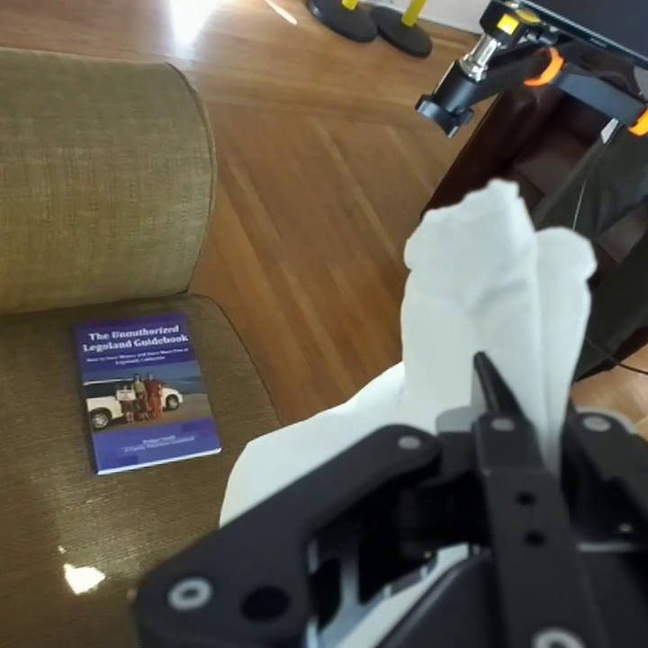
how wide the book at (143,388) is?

6.0 in.

